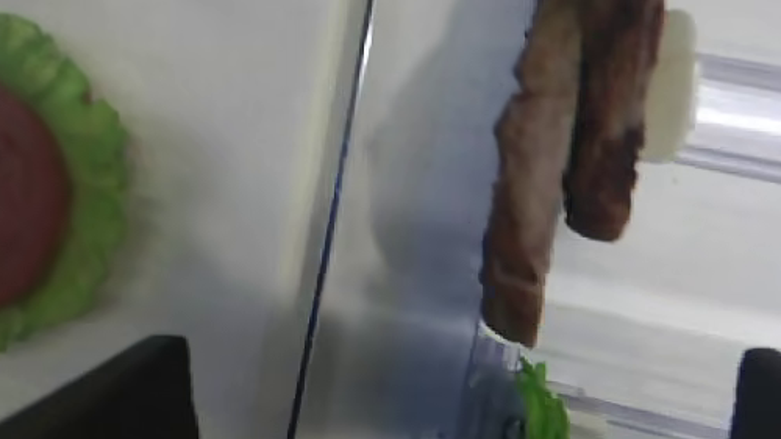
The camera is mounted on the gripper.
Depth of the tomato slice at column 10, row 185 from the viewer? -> 24.1 centimetres.
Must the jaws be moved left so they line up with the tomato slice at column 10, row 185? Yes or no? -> Yes.
